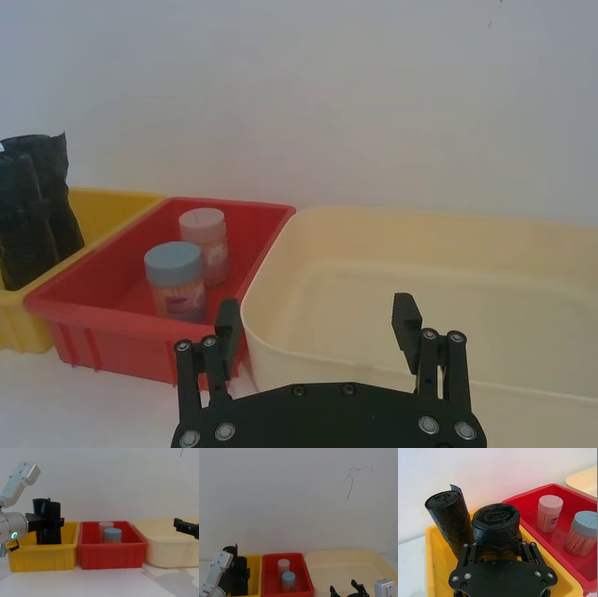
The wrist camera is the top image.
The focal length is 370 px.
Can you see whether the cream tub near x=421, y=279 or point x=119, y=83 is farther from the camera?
Point x=119, y=83.
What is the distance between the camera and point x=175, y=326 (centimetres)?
26.4 centimetres.
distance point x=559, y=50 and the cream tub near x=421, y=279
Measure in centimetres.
26.8 centimetres.
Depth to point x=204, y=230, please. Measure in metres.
0.386 metres.
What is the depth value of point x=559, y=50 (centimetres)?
35.7 centimetres.
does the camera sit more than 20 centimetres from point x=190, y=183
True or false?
True.
